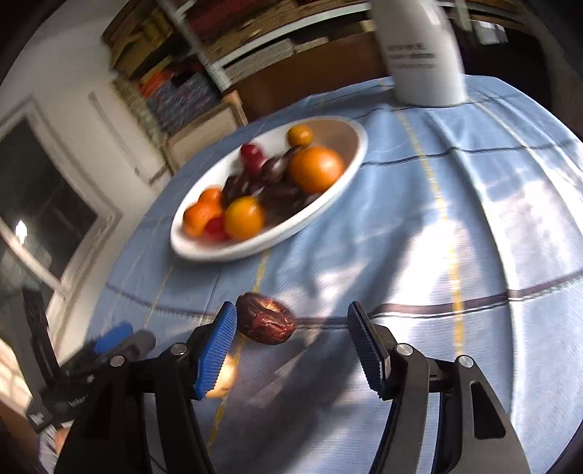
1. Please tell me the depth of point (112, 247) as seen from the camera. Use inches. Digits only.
38.2
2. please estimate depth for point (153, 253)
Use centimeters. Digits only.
32.9
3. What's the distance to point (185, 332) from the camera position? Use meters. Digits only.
0.187
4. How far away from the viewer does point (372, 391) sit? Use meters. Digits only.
0.098
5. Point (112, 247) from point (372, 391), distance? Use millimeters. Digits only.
1386
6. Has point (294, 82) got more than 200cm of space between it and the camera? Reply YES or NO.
NO
